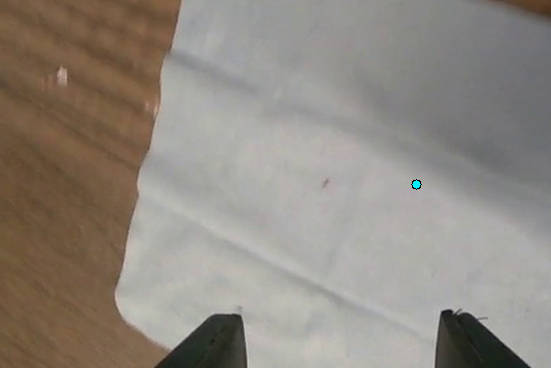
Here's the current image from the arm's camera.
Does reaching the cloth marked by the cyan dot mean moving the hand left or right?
right
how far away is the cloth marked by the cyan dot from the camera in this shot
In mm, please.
about 139 mm
